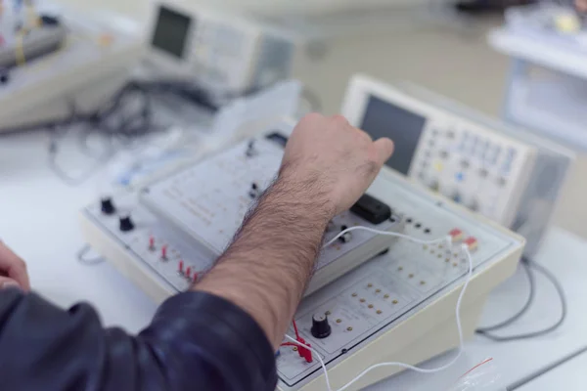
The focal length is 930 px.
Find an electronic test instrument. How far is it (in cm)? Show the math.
Pixel: (465, 153)
Opposite edges: (347, 91), (555, 200)
Apparent size = √((555 − 347)² + (200 − 91)²) = 235 px
Actual size ≈ 30.6 cm
Depth = focal length × actual size ÷ apparent size = 930 × 30.6 ÷ 235 = 121.1 cm
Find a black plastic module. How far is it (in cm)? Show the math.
Pixel: (372, 209)
Opposite edges: (352, 205), (390, 215)
Apparent size = √((390 − 352)² + (215 − 205)²) = 39 px
Actual size ≈ 4.6 cm
Depth = focal length × actual size ÷ apparent size = 930 × 4.6 ÷ 39 = 109.7 cm
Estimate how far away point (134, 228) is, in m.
1.183
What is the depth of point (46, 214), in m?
1.342
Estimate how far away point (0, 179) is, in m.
1.415
